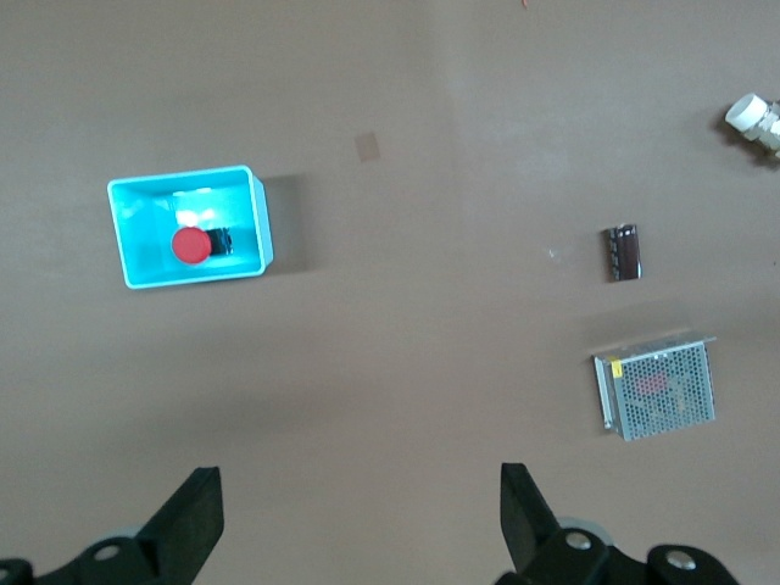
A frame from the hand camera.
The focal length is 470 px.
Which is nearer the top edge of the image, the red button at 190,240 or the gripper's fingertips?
the red button at 190,240

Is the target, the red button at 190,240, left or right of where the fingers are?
left

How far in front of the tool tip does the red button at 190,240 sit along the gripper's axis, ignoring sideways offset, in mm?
308

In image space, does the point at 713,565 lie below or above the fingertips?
below

